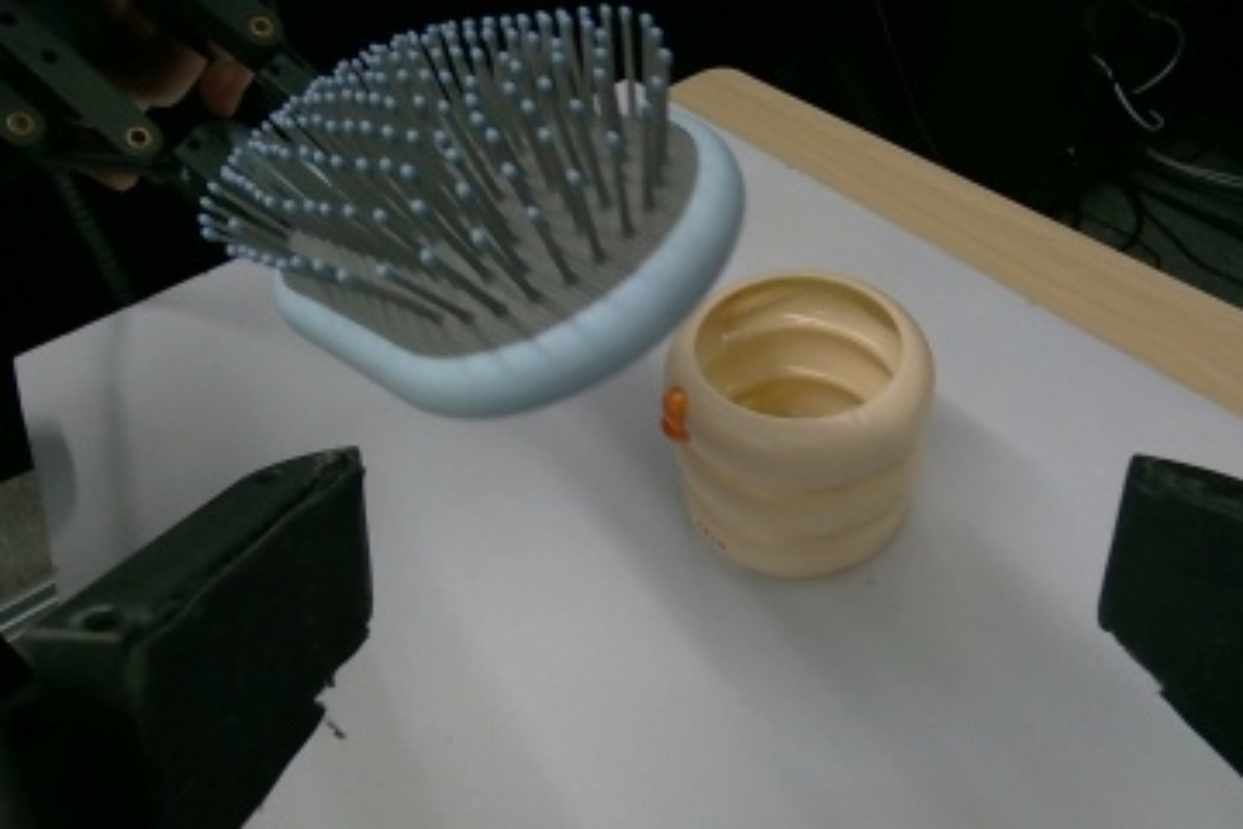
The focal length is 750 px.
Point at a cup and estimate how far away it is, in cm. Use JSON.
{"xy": [799, 423], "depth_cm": 25.7}
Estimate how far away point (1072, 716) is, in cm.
27.9
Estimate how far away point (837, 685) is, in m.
0.297
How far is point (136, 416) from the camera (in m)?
0.450
